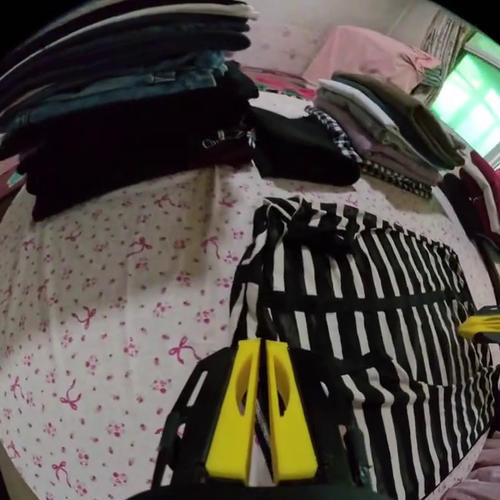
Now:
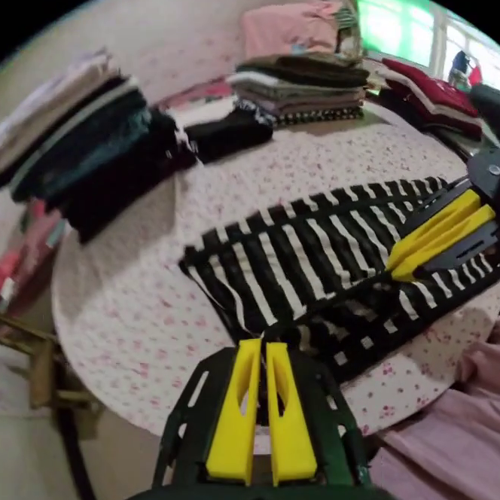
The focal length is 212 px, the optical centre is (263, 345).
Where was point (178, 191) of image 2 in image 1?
[216, 199]
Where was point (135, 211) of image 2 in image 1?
[133, 198]
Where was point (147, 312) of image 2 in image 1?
[134, 429]
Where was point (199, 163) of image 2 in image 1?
[254, 169]
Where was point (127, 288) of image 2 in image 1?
[94, 361]
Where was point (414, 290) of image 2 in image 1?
[444, 453]
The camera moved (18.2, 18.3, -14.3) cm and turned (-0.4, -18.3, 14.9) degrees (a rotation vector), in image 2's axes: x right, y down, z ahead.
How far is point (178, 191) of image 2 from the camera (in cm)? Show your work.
Same point in image 1: (216, 199)
Lens distortion: too large to triangulate
Depth ≈ 44.0 cm
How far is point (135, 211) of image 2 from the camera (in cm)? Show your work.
Same point in image 1: (133, 198)
Lens distortion: too large to triangulate
Depth ≈ 45.9 cm
